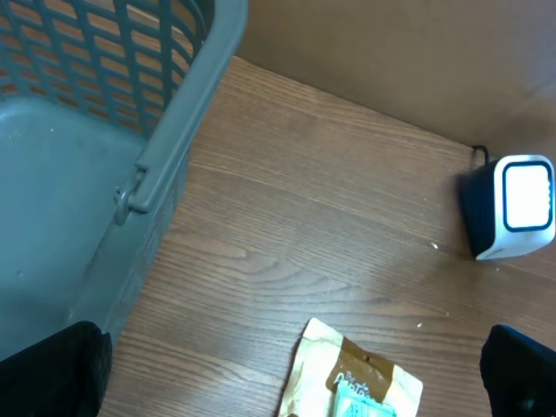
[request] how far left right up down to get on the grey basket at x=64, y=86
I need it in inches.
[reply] Left: 9.0 inches and up: 0.7 inches
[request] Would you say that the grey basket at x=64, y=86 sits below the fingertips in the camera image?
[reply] No
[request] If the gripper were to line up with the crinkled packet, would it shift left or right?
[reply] Right
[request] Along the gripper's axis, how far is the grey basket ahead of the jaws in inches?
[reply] 13.1 inches
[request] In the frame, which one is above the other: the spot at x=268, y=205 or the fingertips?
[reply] The spot at x=268, y=205
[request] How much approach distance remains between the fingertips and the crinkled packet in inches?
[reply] 9.0 inches
